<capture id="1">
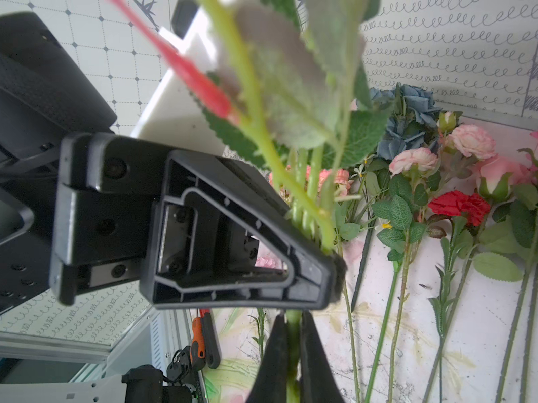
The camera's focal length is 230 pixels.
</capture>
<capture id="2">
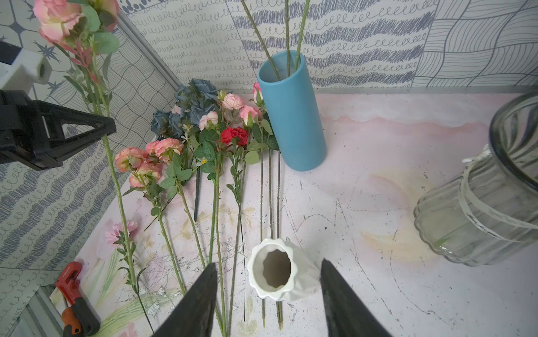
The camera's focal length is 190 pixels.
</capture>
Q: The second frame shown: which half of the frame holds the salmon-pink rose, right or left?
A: left
